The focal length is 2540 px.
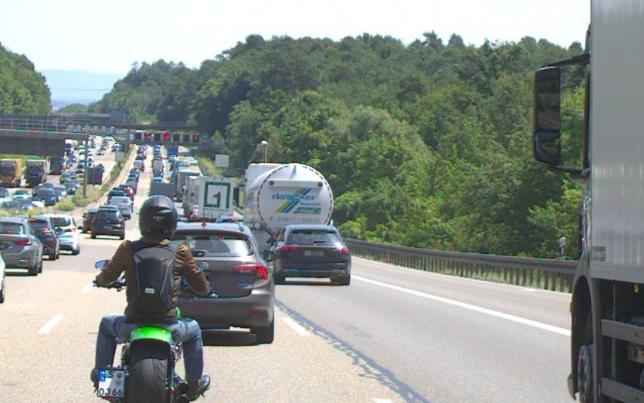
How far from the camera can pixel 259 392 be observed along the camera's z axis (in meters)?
22.5

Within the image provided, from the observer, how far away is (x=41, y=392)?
2183 cm

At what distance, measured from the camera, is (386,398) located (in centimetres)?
2208

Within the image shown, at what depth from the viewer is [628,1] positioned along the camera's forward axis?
627 inches
